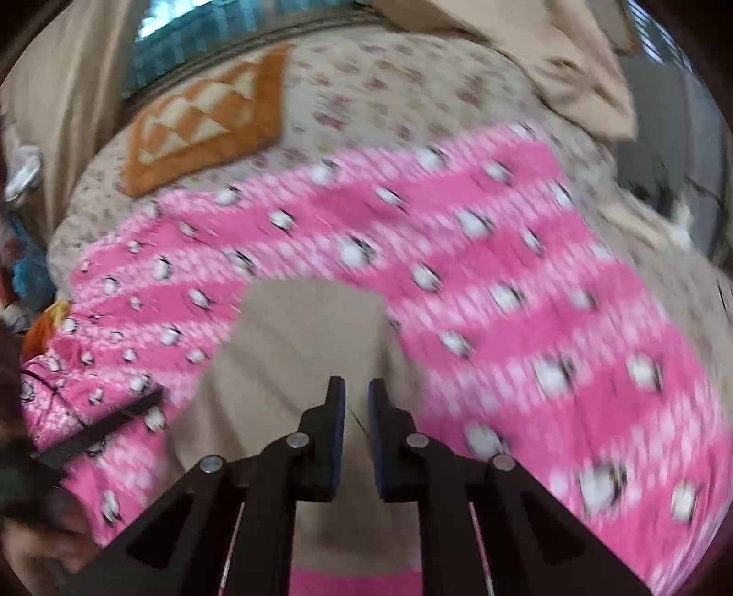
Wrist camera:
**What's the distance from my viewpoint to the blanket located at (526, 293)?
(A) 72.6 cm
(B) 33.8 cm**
B

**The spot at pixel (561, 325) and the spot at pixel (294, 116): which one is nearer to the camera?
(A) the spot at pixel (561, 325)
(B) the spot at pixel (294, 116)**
A

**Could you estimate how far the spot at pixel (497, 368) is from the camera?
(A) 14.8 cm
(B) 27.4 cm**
B

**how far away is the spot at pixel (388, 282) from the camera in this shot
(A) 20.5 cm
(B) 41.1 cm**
B

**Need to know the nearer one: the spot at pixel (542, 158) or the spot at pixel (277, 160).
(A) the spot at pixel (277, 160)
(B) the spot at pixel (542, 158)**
B

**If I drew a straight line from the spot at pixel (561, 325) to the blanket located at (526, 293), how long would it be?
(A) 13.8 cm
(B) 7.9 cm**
B

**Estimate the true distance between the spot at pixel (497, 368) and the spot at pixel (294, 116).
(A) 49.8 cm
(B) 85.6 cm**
A

